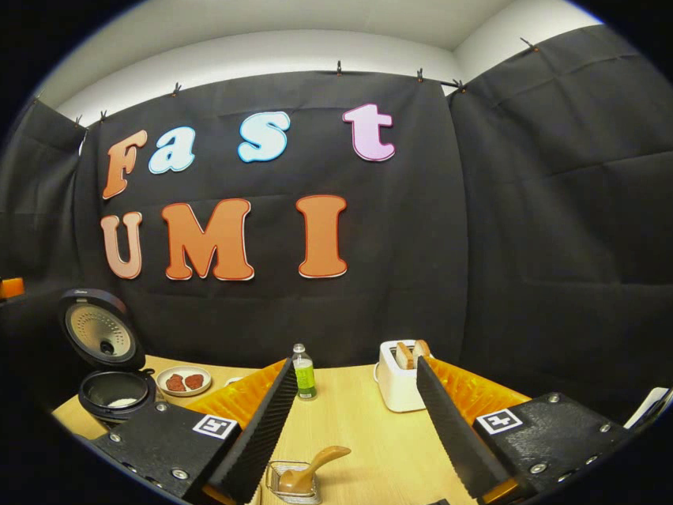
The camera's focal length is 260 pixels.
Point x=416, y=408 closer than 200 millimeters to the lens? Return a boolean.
false
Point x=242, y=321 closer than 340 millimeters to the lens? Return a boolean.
false
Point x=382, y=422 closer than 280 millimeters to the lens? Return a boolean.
false
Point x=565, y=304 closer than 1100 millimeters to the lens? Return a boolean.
true
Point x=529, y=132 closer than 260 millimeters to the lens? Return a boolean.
false
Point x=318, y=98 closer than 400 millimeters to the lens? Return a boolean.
false
